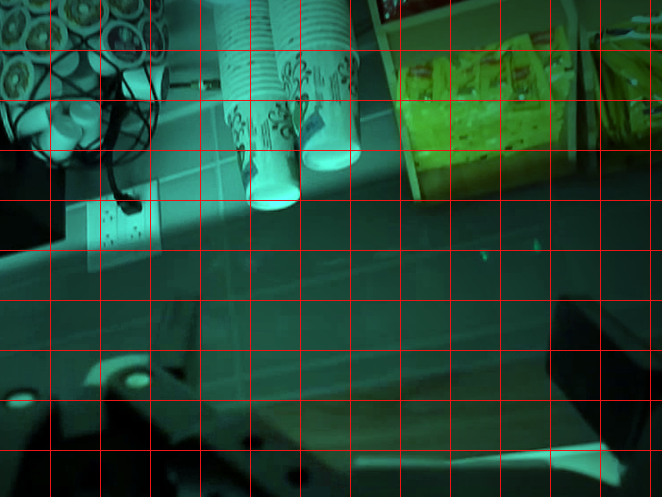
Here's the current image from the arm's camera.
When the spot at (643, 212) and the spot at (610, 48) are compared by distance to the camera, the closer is the spot at (610, 48).
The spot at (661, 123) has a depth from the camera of 0.70 m.
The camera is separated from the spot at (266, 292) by 0.81 m.
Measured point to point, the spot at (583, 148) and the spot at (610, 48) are 0.11 m apart.
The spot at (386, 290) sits 0.78 m from the camera.
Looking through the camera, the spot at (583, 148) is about 0.71 m away.
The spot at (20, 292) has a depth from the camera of 0.90 m.
